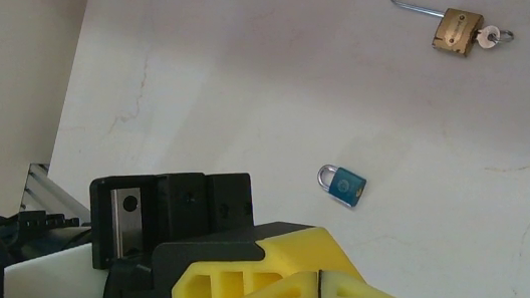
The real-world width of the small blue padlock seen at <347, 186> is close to 2.5 centimeters.
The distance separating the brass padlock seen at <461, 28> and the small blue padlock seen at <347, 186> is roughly 14.3 centimeters.
